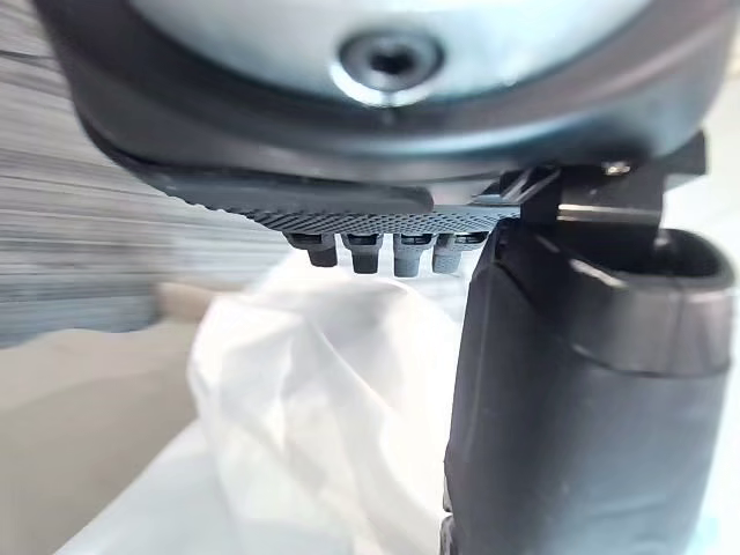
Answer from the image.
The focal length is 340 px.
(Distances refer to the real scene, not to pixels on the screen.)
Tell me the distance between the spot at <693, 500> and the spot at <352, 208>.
Somewhere around 0.075 m.

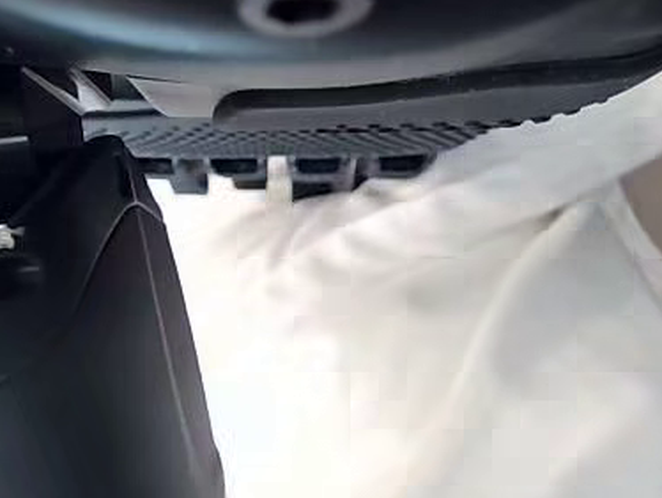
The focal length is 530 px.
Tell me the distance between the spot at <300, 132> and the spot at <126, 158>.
Somewhere around 0.029 m.

